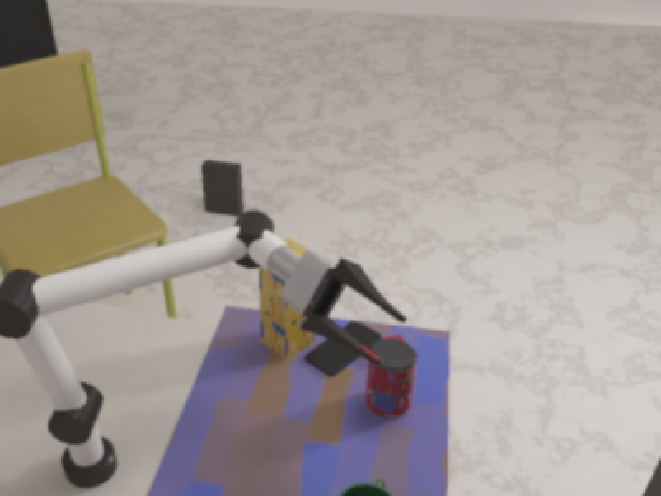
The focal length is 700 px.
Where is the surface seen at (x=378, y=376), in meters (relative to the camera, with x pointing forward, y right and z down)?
(1.078, 0.072, 0.198)

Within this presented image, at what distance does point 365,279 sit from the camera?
0.900 m

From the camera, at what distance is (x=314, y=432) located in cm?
108.9

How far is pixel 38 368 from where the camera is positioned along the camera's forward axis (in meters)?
0.862

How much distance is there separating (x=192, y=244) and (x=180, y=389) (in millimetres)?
321

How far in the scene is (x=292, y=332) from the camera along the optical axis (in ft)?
3.946

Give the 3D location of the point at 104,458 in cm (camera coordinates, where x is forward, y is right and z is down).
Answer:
(98.3, -33.3, 31.3)

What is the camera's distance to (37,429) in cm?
106.8

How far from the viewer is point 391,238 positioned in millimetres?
2737

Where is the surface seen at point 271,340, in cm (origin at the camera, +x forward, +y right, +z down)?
(123.8, -10.6, 16.5)

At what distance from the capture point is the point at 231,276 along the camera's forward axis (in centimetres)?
250.5

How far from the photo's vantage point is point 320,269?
0.908 meters

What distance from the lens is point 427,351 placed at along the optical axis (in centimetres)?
125.9
